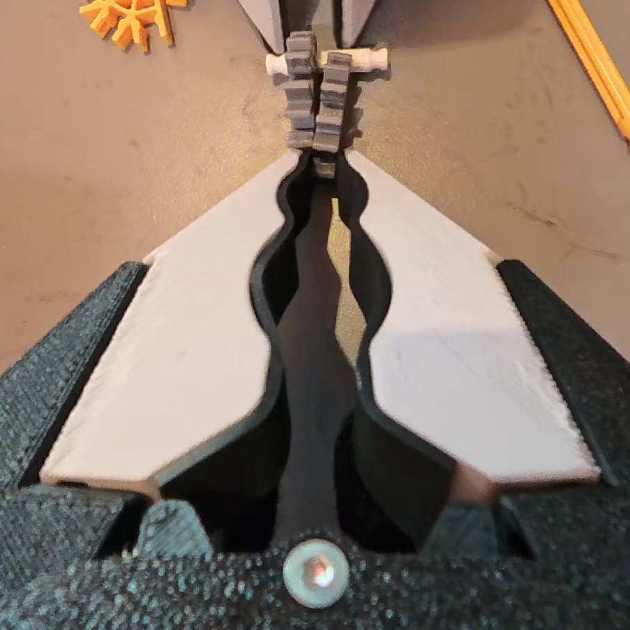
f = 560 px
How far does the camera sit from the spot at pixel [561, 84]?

Roughly 14.2 cm from the viewpoint.

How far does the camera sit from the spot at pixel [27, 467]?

Roughly 6.9 cm from the viewpoint.

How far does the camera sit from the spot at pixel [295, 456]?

Roughly 15.1 cm from the viewpoint.

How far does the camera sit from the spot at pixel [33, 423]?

Roughly 7.4 cm from the viewpoint.

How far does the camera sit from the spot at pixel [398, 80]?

Roughly 14.7 cm from the viewpoint.

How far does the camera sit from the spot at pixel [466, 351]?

Roughly 8.0 cm from the viewpoint.

